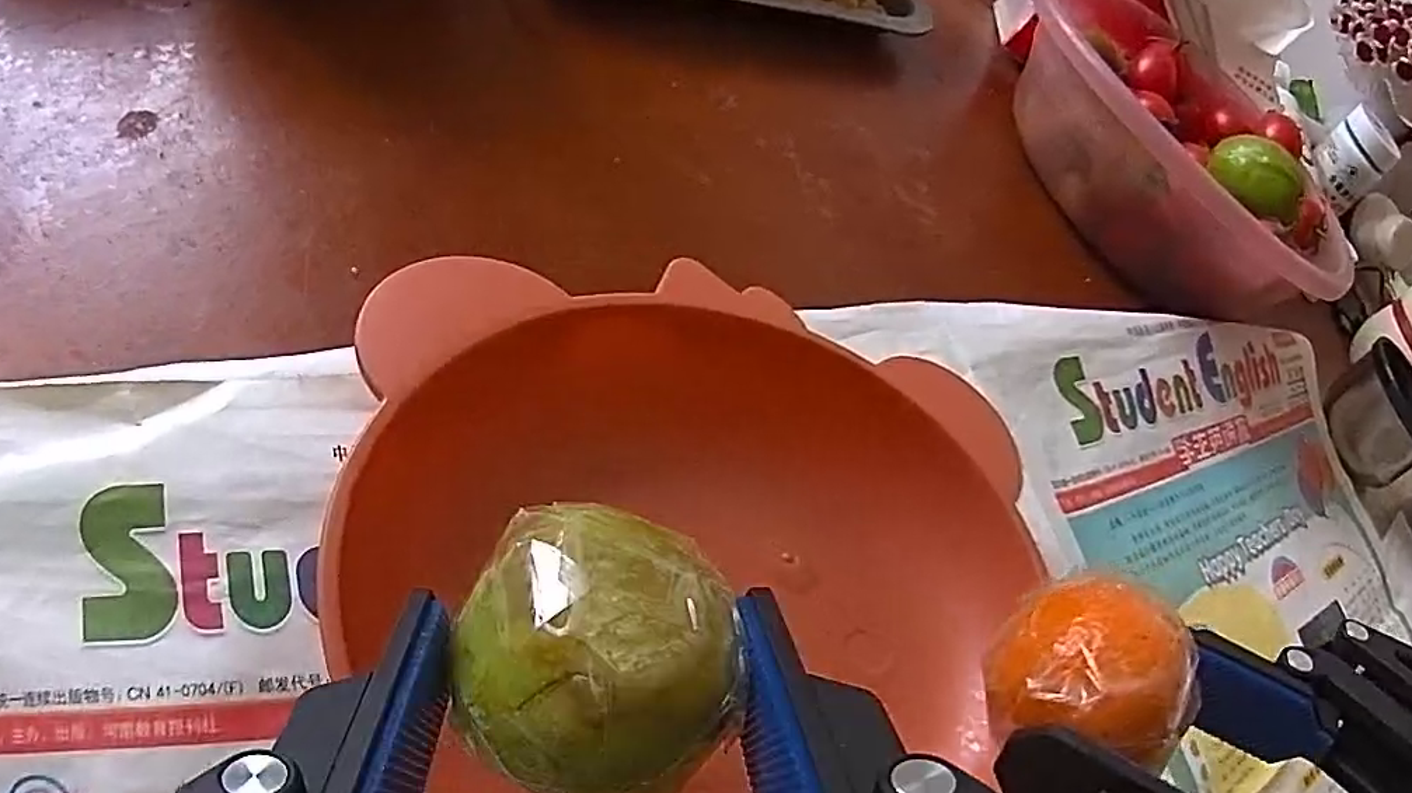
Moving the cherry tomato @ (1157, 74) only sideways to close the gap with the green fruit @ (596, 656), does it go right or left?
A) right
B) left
B
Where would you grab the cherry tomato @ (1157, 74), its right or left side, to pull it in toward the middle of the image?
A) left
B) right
A
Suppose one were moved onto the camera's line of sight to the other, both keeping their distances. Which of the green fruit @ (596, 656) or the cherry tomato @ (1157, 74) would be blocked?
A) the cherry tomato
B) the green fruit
A
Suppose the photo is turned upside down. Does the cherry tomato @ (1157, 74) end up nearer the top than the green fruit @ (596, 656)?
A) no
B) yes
A
